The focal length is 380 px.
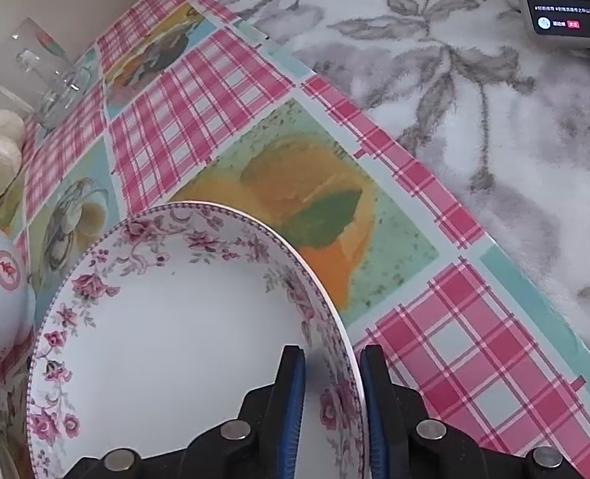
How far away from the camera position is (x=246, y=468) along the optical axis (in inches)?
2.68

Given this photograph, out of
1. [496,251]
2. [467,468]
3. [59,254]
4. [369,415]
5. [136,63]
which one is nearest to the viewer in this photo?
[467,468]

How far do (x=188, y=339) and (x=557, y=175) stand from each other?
0.528ft

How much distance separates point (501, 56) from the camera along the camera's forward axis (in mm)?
147

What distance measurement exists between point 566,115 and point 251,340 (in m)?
0.16

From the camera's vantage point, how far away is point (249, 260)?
0.462 feet

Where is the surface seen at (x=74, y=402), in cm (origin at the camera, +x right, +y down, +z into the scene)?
(-11.7, 8.3, 16.3)

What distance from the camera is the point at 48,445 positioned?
0.476 ft

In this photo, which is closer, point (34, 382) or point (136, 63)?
point (34, 382)

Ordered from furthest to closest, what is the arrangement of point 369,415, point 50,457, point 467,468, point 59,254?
point 59,254 → point 50,457 → point 369,415 → point 467,468

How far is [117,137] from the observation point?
0.26m

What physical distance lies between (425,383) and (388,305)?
3.0cm

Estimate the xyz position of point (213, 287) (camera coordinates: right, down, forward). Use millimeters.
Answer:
(-33, 19, 151)

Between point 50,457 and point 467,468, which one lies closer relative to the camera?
point 467,468

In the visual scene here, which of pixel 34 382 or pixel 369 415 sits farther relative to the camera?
pixel 34 382

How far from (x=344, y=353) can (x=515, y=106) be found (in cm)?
12.4

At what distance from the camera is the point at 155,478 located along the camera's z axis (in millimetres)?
66

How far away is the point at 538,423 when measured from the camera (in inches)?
3.44

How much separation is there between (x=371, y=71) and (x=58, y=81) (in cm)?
33.4

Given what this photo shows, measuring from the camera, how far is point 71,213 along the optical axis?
249 millimetres

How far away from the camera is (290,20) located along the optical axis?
0.746 ft

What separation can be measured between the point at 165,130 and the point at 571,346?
24.2cm

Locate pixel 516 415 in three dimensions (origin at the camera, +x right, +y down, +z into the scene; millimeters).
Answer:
(66, 53, 92)
